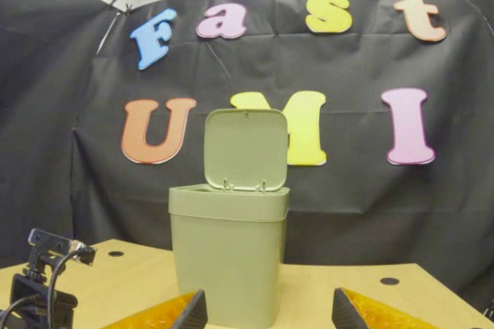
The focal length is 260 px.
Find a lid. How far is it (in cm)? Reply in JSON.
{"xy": [247, 136], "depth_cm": 59.0}
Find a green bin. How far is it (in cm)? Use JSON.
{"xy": [228, 210], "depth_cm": 40.8}
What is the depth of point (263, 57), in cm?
95.9
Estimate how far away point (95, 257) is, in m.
0.694
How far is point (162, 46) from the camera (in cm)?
100.0
